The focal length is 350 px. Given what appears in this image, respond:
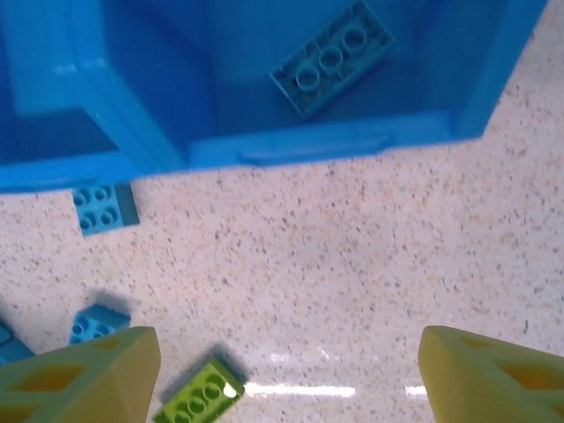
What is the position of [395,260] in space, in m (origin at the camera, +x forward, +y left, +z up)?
(0.218, -0.071, -0.029)

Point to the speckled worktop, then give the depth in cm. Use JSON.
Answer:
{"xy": [352, 256], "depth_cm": 22.2}

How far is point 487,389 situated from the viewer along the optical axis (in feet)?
0.210

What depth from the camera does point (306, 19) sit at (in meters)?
0.211

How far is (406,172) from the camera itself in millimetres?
213

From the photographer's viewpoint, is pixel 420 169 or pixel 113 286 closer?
pixel 420 169

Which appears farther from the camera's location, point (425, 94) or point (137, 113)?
point (425, 94)

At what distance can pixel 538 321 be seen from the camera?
0.208 meters

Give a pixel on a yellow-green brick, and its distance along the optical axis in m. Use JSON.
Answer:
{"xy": [201, 399], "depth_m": 0.234}

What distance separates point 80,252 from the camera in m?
0.252

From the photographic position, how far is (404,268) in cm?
21.8

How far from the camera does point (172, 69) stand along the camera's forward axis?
0.166m

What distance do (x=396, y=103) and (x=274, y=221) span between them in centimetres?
10.5

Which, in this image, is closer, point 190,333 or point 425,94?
point 425,94

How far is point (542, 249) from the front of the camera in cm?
20.4

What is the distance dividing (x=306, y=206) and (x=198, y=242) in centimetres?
7.8

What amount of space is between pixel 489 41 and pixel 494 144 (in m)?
0.106

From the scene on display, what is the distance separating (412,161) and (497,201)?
0.055m

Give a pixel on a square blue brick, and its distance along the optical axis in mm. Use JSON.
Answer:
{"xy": [104, 209], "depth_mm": 226}

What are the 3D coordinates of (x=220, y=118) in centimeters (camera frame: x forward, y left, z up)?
(22.5, 4.1, 6.3)

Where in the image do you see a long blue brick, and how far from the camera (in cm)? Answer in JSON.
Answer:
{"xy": [334, 57], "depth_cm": 19.5}

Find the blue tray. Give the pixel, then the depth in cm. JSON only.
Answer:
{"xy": [317, 145], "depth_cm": 16.6}
